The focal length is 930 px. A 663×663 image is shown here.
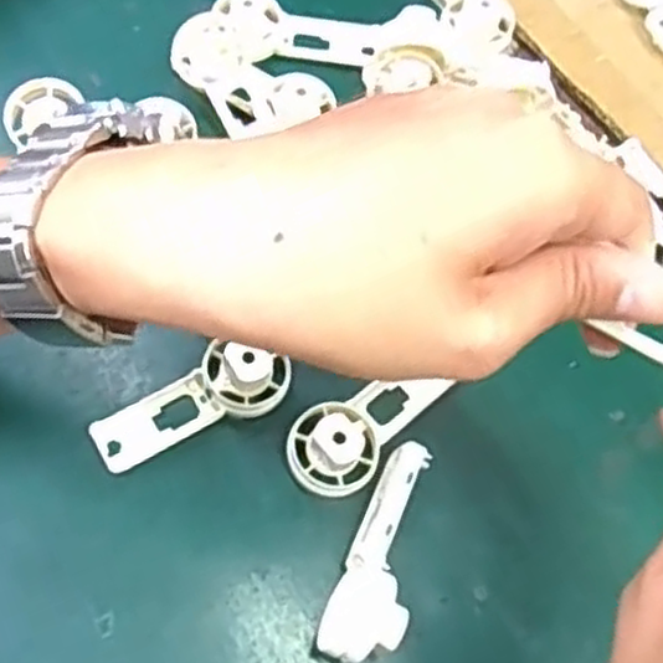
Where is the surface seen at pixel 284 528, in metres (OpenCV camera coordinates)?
(-0.021, 0.085, 0.406)

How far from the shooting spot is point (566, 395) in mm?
453

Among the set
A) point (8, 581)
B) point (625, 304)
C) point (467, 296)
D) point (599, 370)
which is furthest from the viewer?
point (599, 370)

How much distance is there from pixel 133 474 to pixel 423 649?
0.143 metres

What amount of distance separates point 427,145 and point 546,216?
0.034m

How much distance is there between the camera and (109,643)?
37.9 centimetres

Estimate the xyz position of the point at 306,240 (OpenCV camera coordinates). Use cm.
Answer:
(-0.6, -2.2, 22.0)

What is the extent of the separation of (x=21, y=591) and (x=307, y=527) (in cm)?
12.3

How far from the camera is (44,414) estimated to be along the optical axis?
1.348ft

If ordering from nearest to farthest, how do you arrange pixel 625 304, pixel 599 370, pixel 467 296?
pixel 467 296
pixel 625 304
pixel 599 370

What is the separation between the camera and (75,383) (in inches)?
16.39

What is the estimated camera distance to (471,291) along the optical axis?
0.745 feet

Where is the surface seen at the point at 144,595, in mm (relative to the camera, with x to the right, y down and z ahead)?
(-79, 110, 389)

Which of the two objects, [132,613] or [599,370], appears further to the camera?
[599,370]

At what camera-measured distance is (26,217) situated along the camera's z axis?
9.38 inches

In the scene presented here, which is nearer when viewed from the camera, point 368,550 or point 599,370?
point 368,550

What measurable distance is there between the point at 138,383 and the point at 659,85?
0.333 meters

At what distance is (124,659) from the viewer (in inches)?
14.88

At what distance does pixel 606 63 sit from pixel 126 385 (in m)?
0.320

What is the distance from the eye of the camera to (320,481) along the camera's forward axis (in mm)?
408

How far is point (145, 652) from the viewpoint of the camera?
1.248ft

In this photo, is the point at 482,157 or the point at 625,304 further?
the point at 625,304

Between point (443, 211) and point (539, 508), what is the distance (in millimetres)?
246
